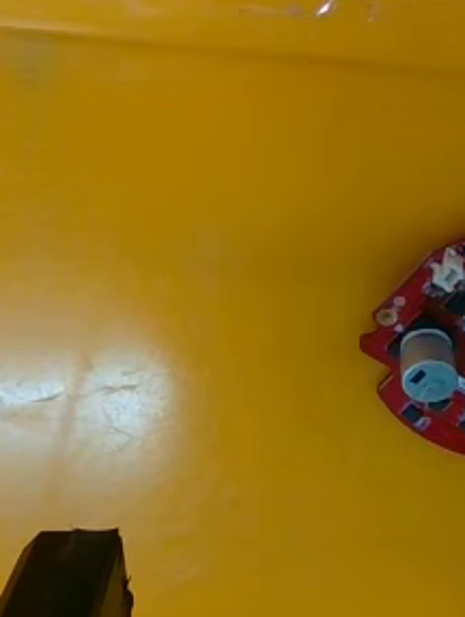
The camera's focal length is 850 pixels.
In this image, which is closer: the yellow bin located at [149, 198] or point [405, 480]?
The yellow bin located at [149, 198], by the look of it.
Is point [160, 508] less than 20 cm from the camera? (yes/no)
No.
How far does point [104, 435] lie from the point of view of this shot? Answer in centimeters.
Roughly 28.4 cm.
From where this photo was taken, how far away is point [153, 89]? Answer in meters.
Approximately 0.223 m.
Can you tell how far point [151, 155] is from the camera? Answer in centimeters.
Somewhere near 23.3 cm.
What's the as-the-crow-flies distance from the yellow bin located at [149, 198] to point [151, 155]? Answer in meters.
I get 0.013 m.
